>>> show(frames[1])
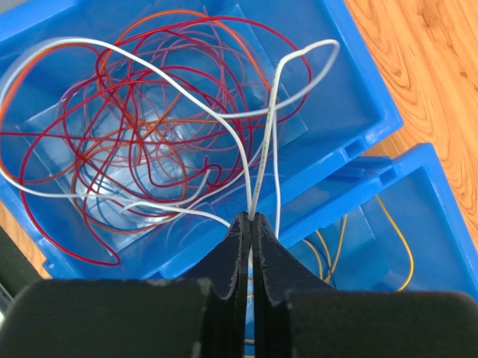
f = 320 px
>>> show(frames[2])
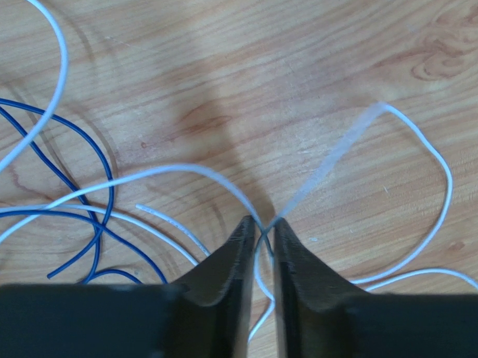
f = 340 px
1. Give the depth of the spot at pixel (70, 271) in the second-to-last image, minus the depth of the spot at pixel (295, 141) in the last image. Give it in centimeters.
5.9cm.
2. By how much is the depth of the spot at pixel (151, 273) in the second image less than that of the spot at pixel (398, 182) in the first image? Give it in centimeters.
7.1cm.
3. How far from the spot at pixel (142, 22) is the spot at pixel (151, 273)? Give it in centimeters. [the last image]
10.7cm.
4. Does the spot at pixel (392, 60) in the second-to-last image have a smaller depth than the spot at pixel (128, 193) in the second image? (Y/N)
N.
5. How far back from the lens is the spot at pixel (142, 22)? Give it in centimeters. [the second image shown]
12.4cm.
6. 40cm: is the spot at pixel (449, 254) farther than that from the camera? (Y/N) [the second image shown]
N.
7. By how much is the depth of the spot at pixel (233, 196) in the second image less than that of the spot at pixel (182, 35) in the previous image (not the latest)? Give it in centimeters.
10.9cm.
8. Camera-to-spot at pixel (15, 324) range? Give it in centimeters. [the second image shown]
3.2cm.
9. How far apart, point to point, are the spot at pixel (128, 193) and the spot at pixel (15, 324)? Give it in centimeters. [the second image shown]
11.6cm.
